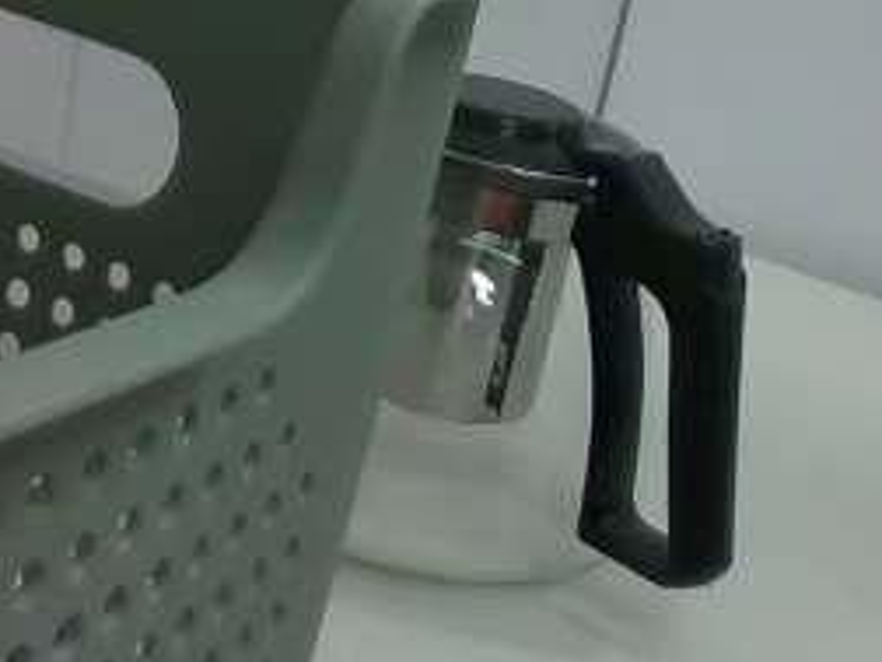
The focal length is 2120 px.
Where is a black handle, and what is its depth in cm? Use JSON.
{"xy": [638, 239], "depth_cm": 52.8}
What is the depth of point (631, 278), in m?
0.532
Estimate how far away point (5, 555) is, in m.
0.221
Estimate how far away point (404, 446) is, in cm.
56.6
